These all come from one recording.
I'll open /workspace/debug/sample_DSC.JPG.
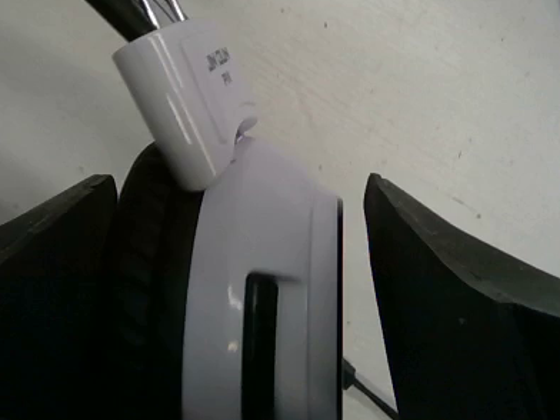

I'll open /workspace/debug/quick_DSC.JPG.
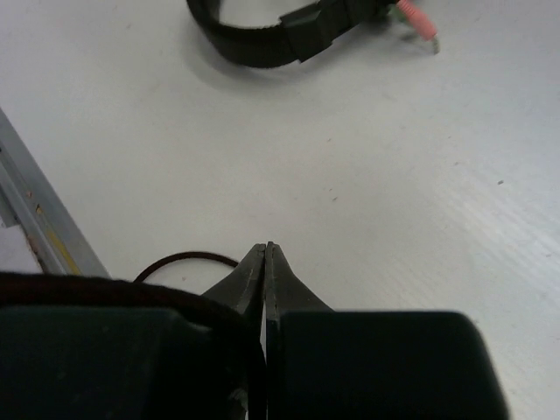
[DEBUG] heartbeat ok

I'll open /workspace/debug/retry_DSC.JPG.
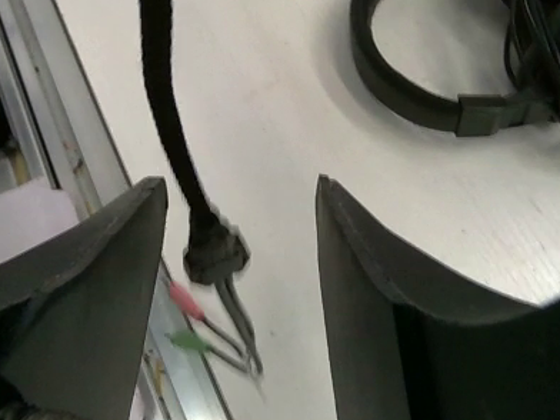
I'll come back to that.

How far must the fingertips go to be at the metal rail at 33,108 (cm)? 28.0
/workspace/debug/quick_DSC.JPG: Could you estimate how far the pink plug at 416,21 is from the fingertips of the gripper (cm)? 17.1
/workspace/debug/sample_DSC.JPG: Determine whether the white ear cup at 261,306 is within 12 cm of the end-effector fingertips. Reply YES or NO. YES
